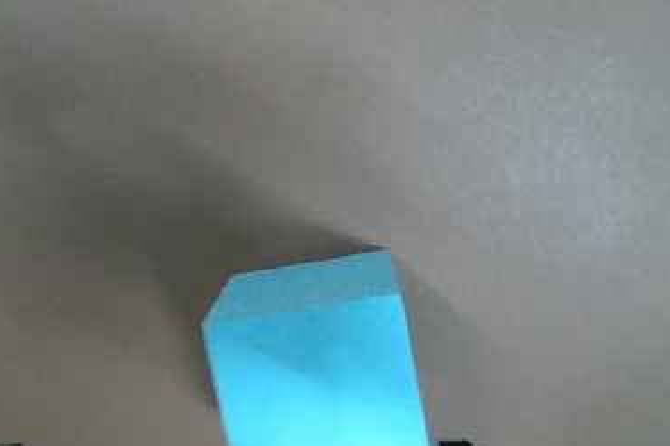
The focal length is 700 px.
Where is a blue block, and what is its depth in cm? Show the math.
Position in the image: (305, 341)
Endpoints: (218, 402), (414, 365)
Size in pixels = sqrt((414 - 218)^2 + (402 - 365)^2) = 199 px
True size ≈ 5.8 cm
Distance from the camera = focal length * true size / size in pixels = 700 * 5.8 / 199 = 20.4 cm
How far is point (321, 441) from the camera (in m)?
0.204
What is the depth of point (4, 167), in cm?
26.2
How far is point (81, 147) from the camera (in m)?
0.259
